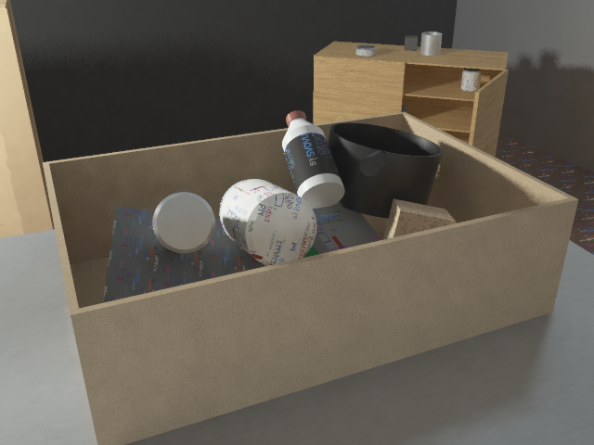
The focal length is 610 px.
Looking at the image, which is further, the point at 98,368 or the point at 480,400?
the point at 480,400

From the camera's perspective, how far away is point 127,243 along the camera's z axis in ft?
2.479

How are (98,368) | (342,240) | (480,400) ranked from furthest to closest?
(342,240), (480,400), (98,368)

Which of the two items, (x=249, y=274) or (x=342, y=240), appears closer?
(x=249, y=274)

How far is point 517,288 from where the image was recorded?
0.785 m

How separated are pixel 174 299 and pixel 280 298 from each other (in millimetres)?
111

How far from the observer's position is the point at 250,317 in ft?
2.067

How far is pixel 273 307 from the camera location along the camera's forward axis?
63.6cm

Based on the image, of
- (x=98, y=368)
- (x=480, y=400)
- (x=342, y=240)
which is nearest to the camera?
(x=98, y=368)

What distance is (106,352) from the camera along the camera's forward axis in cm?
57.9

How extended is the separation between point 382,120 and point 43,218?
1398 mm

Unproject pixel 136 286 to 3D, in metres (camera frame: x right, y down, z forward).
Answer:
(-0.185, 0.073, 0.712)

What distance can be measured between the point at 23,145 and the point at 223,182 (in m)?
1.194

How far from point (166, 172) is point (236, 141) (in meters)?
0.119

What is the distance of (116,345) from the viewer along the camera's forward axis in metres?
0.580

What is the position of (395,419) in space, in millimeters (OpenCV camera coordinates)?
(107, 213, 663)

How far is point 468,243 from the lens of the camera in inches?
28.07

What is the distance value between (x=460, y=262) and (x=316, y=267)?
0.629ft

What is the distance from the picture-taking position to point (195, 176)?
96.9cm

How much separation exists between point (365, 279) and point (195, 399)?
0.724 feet

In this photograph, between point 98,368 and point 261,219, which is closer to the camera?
point 98,368

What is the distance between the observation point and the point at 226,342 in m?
0.632

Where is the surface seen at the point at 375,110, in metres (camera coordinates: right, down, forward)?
(0.332, -0.473, 2.596)
